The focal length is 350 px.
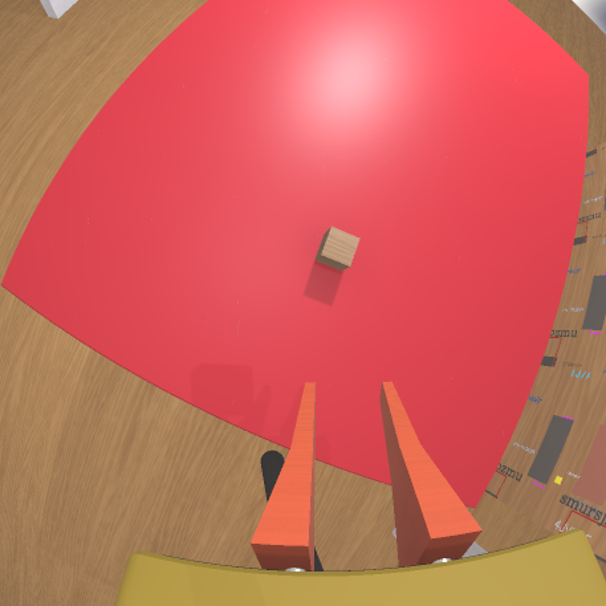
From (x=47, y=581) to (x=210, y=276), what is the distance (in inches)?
77.21

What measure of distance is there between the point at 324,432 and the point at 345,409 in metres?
0.032

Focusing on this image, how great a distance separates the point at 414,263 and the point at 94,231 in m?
0.329

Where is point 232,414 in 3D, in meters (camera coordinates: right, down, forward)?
(-0.067, 0.105, 0.312)

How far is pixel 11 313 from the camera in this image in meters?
1.066

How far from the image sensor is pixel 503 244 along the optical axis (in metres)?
0.375

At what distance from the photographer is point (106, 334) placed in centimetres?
29.5

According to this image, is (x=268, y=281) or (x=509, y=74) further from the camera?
(x=509, y=74)

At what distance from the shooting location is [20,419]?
1.048 m

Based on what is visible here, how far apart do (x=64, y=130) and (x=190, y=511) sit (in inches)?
65.46

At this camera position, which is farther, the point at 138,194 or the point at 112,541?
the point at 112,541

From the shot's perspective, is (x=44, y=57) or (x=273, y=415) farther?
(x=44, y=57)

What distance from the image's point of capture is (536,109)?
16.02 inches

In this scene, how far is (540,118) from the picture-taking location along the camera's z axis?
0.407 m

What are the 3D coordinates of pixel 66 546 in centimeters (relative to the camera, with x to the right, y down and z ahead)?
(-109.4, 107.8, 103.5)

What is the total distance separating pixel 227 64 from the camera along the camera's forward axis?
12.81 inches

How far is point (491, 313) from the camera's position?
14.43 inches
